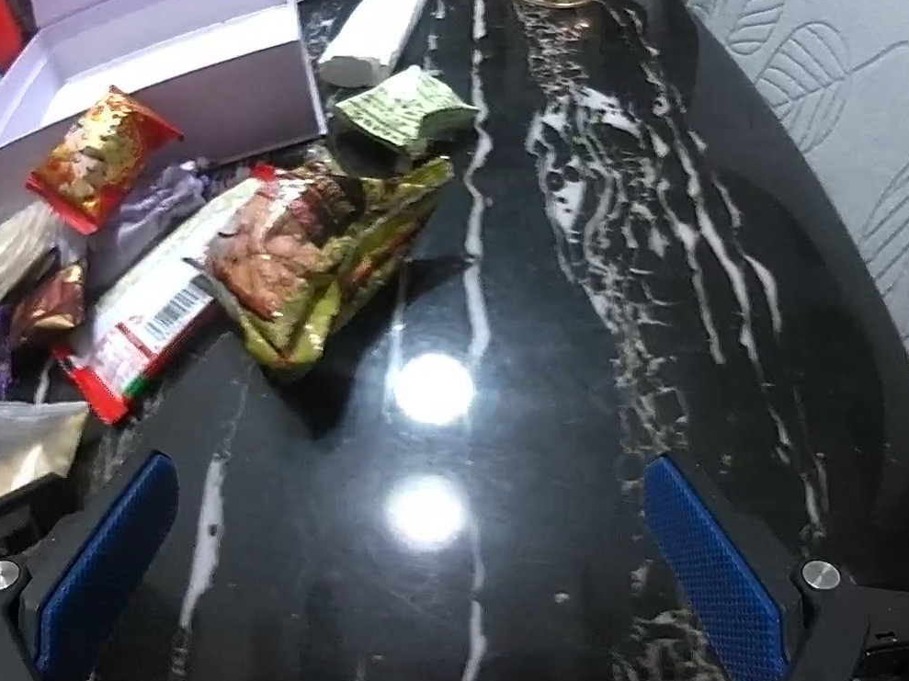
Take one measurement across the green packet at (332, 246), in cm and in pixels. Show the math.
Real size ≈ 5.5 cm
Edges: (252, 194), (385, 281)
Apparent size = √((385 - 252)² + (281 - 194)²) = 159 px
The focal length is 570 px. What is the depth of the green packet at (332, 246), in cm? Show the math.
Depth = focal length · real size / apparent size = 570 · 5.5 / 159 = 19.7 cm
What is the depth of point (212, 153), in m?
0.28
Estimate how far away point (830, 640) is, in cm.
4.7
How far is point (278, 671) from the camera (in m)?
0.13
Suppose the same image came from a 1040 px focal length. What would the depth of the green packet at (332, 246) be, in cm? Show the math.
Depth = focal length · real size / apparent size = 1040 · 5.5 / 159 = 36.0 cm
